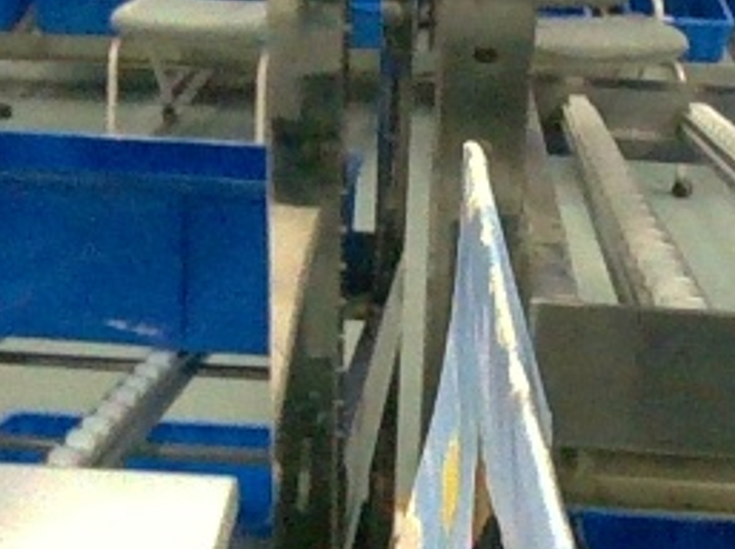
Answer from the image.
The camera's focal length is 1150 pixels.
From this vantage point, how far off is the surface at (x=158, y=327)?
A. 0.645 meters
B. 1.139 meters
B.
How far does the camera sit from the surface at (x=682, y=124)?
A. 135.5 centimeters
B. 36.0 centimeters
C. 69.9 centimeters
A.
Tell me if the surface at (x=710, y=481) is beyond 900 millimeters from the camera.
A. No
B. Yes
A.
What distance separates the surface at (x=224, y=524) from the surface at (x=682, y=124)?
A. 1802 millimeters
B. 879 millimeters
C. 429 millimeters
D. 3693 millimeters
B.
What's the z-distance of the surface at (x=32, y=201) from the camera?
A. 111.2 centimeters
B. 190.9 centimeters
A.
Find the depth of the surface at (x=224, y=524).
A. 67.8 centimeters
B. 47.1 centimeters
A.
